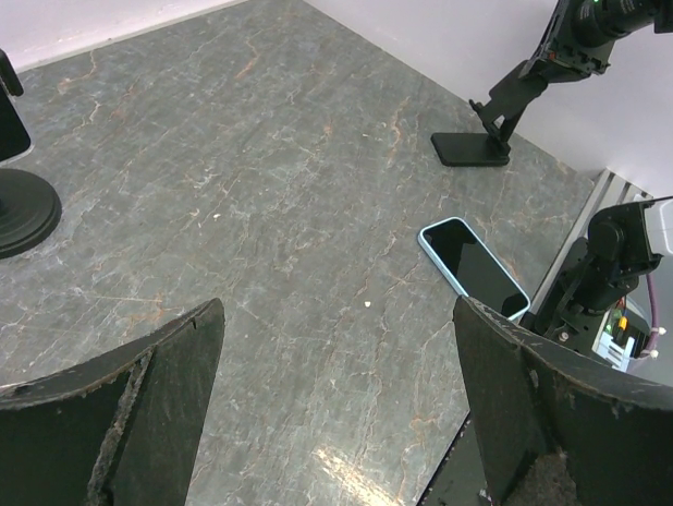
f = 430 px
Work out how far the spot at pixel <550, 203> is from the camera's viewpoint. (Unit: centimetres) Answer: 64.3
what depth is the spot at pixel <464, 164> at
(Unit: centimetres) Answer: 64.6
what depth is the spot at pixel <85, 478> at
(Unit: centimetres) Answer: 7.0
Depth of the spot at pixel <631, 389> from the viewer in centimetres? Answer: 6.9
Work out whether the spot at pixel <171, 65> or the spot at pixel <34, 276> is the more distant one. Answer: spot at pixel <171, 65>
